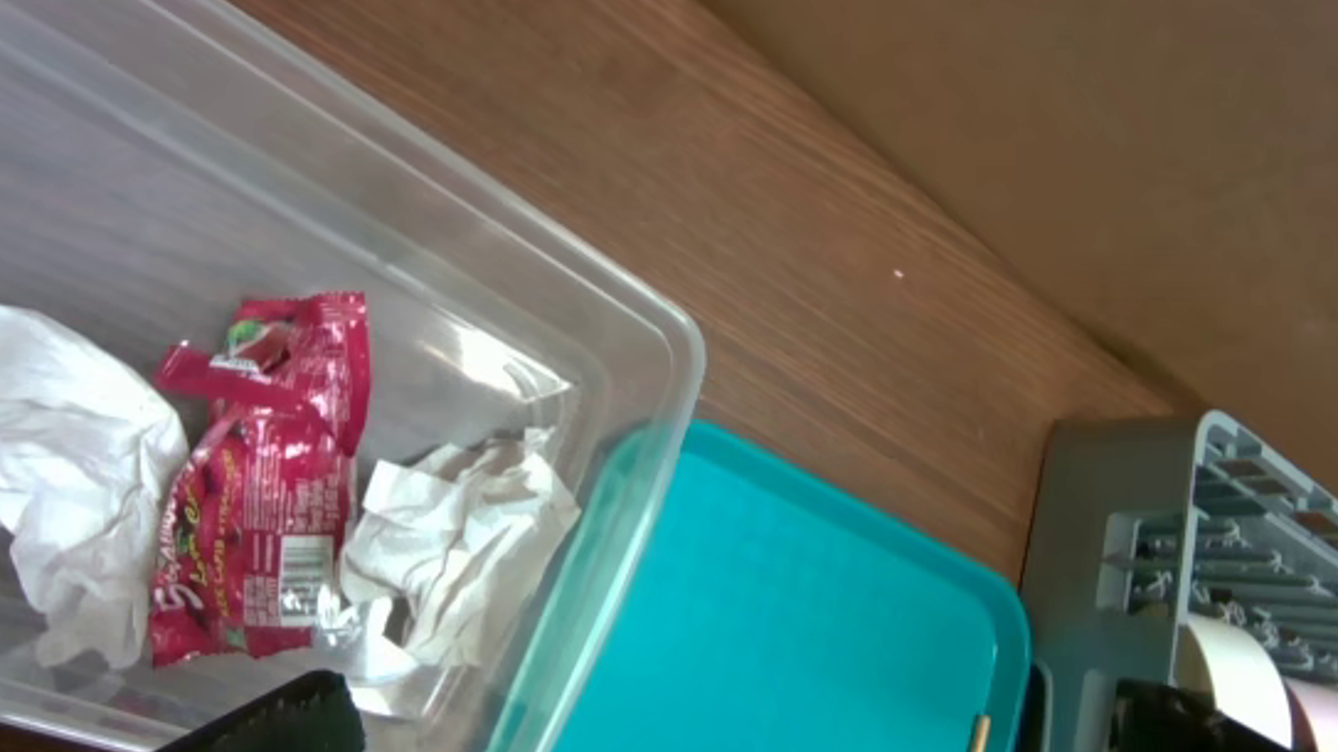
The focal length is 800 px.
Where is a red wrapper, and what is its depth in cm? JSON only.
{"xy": [259, 514], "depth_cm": 28.6}
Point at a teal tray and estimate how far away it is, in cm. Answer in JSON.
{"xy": [819, 642], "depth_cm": 43.0}
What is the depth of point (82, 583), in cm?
23.7
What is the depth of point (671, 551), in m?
0.391
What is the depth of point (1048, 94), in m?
0.414
